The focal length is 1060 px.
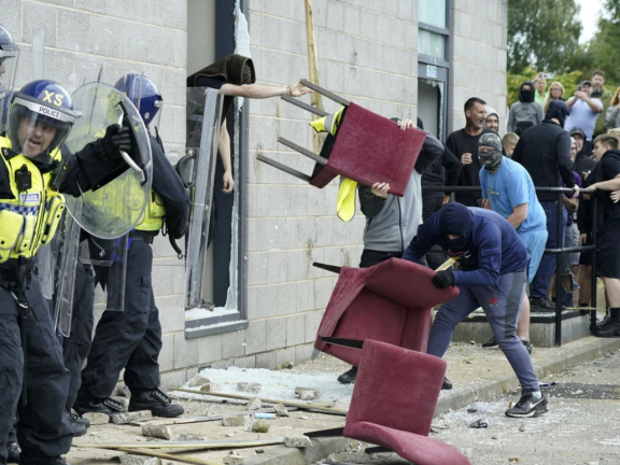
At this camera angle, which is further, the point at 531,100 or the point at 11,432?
the point at 531,100

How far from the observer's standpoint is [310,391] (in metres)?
7.29

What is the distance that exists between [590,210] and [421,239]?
16.3 ft

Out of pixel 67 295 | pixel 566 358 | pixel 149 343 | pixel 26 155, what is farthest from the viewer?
pixel 566 358

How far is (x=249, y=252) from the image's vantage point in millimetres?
8512

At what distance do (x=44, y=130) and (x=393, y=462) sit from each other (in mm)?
2707

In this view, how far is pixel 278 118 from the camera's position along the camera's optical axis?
347 inches

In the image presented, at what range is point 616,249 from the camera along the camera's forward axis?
11227 millimetres

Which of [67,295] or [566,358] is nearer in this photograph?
[67,295]

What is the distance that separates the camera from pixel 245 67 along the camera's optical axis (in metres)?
7.63

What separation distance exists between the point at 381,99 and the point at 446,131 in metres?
1.94

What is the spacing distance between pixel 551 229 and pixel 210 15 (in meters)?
4.26

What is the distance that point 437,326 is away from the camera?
7.43 metres

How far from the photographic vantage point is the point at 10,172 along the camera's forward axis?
182 inches

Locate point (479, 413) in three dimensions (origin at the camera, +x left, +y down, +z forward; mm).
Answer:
(-1206, 1291, 7511)

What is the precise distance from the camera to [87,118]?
537 centimetres

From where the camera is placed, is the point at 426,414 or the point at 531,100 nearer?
the point at 426,414

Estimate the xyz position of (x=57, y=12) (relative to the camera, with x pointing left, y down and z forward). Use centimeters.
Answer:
(157, -137, 658)

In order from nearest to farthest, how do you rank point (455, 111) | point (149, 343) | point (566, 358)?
1. point (149, 343)
2. point (566, 358)
3. point (455, 111)

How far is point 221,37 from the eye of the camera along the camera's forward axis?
8.45m

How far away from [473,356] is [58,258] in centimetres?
509

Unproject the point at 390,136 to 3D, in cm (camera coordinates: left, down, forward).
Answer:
(-53, -63, 691)

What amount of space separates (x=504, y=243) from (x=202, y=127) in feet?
7.26
